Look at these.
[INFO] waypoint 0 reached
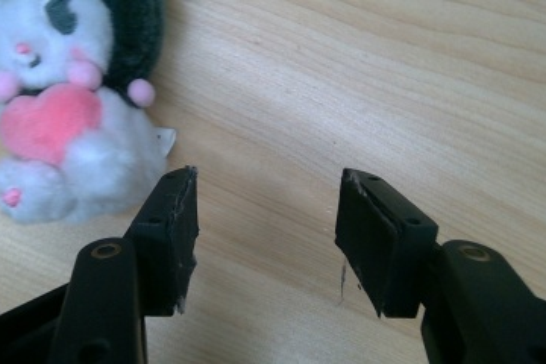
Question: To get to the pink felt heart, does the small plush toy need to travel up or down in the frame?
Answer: down

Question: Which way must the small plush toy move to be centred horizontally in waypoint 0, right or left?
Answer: right

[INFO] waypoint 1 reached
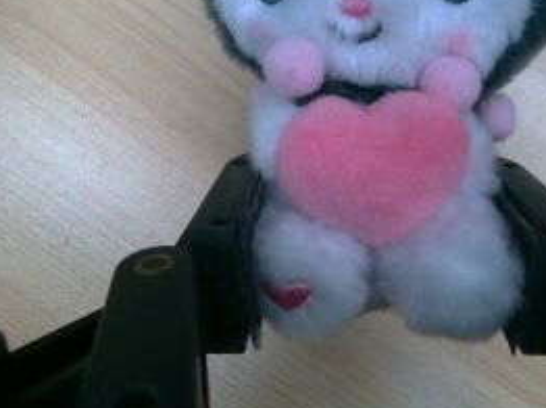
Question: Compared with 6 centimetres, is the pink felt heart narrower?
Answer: yes

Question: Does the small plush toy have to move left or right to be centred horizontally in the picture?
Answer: left

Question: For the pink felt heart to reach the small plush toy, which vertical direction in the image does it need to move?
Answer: up

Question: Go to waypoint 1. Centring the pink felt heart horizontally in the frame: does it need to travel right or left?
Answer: left

